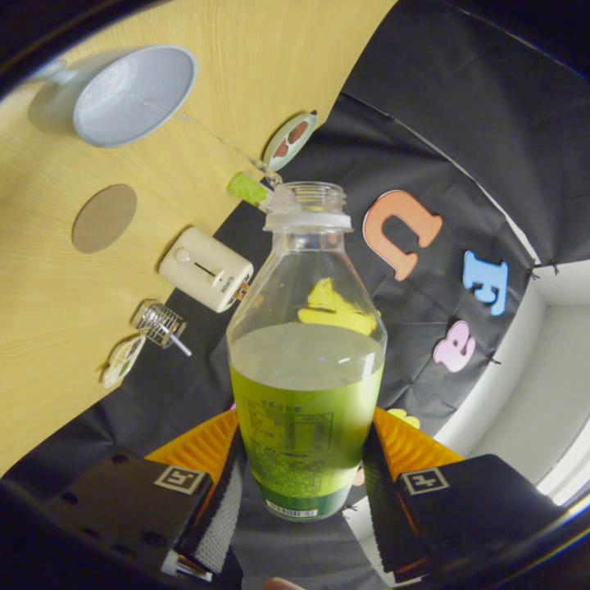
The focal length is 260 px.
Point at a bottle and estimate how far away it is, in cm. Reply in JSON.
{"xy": [306, 330], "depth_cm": 9.3}
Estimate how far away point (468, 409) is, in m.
1.122
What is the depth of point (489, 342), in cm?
105.3
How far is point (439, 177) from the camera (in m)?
0.832
